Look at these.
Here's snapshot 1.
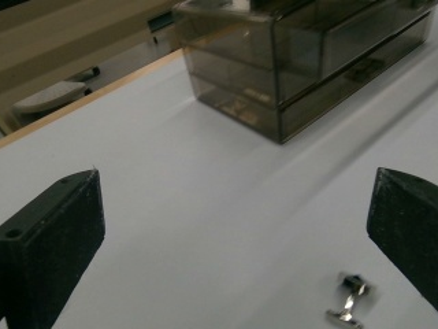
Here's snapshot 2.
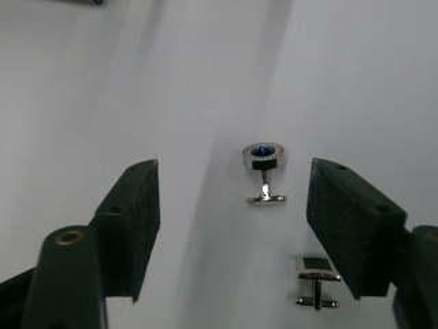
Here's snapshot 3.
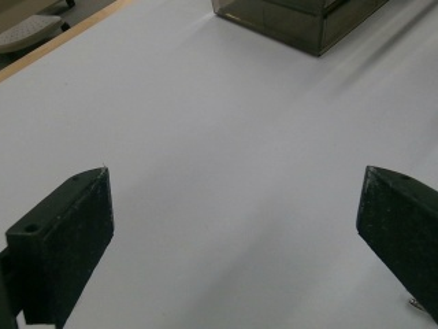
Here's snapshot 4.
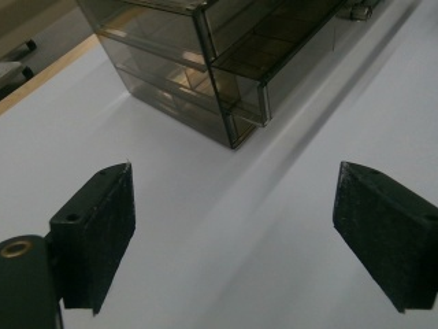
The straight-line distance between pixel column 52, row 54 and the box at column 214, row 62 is 76 inches.
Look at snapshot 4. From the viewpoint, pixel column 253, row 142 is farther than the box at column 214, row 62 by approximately 2 inches.
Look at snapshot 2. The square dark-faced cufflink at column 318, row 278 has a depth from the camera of 5 inches.
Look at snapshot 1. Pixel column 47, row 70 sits 48 inches from the camera.
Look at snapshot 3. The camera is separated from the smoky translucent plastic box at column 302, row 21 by 9 inches.
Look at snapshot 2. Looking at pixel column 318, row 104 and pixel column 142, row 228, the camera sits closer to pixel column 142, row 228.
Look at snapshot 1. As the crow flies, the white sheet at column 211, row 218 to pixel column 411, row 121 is 7 inches.
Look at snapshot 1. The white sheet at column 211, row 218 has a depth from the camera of 9 inches.
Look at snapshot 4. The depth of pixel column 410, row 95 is 9 inches.
